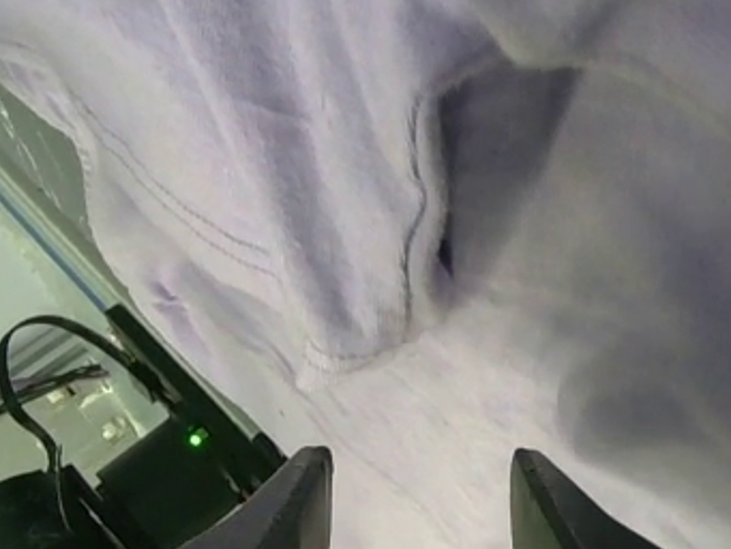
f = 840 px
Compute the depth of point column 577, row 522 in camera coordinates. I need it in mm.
about 100 mm
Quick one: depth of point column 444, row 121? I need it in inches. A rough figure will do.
about 5 in
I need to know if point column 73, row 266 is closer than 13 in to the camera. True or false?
false
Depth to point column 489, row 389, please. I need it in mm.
about 169 mm
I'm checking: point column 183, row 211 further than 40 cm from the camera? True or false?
false
